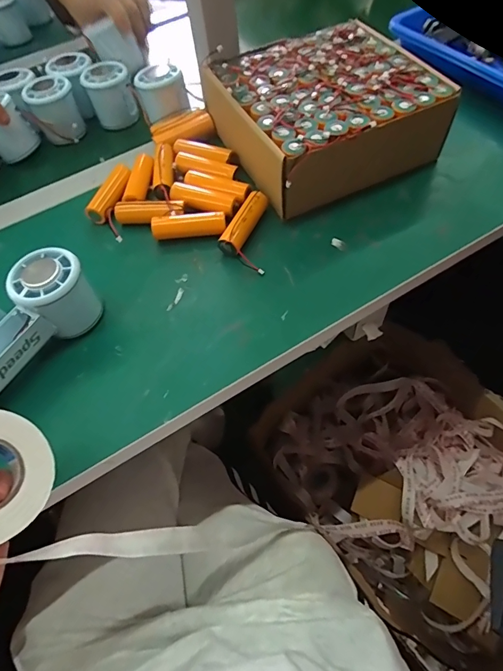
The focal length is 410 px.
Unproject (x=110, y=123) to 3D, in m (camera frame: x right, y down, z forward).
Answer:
(-0.181, -0.272, 0.525)

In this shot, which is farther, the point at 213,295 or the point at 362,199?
the point at 362,199

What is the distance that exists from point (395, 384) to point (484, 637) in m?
0.409

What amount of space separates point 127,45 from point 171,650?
0.673 m

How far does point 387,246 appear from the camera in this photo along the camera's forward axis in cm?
38.5

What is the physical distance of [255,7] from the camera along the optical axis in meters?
0.976

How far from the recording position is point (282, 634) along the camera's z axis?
1.132 ft

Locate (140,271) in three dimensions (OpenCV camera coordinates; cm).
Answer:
(-10.8, -6.2, 39.9)

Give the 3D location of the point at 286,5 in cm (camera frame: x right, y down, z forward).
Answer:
(8.5, -78.9, 97.9)

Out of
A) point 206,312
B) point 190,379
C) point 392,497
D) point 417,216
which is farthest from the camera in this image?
point 392,497

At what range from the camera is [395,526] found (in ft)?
1.911

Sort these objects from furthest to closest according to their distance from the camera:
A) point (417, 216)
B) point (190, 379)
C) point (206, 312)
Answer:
point (417, 216)
point (206, 312)
point (190, 379)

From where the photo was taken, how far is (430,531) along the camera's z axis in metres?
0.649

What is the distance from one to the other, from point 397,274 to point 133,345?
240 mm

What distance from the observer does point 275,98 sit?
0.401 metres

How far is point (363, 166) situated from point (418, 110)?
65 mm

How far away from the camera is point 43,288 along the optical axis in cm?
31.6

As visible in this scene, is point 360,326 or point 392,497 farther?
point 392,497

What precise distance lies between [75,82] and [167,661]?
61.8 cm

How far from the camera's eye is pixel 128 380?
0.336m

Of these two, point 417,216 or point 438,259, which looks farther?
point 417,216

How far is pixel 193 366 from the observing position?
33.7 centimetres

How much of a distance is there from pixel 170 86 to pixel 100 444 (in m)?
0.407
